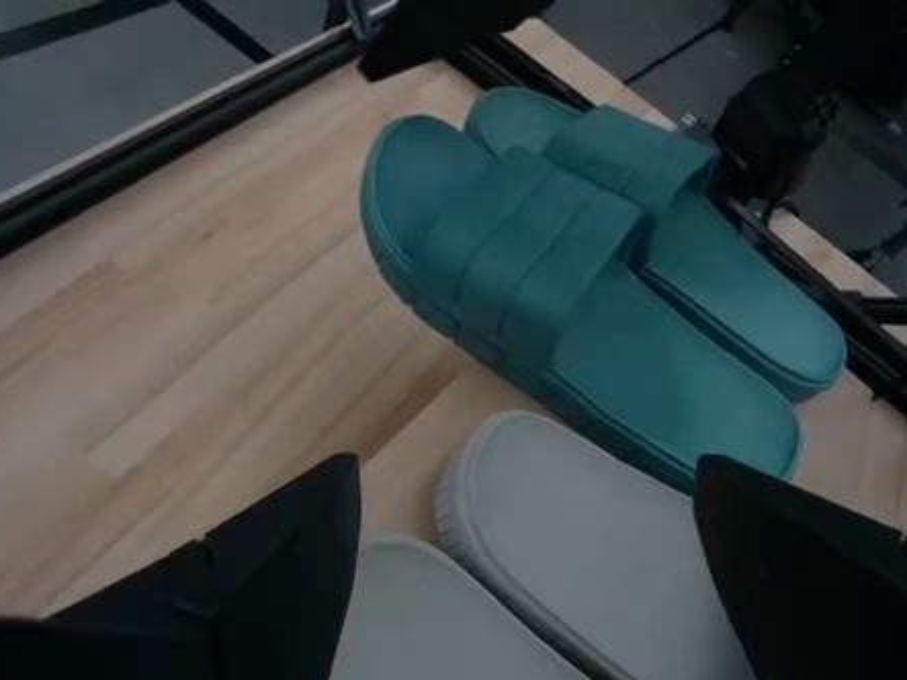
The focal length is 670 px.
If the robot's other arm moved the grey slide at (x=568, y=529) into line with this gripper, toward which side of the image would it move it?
left

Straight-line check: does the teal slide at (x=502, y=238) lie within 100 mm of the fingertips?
no

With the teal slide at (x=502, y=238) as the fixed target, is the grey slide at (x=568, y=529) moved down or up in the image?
up

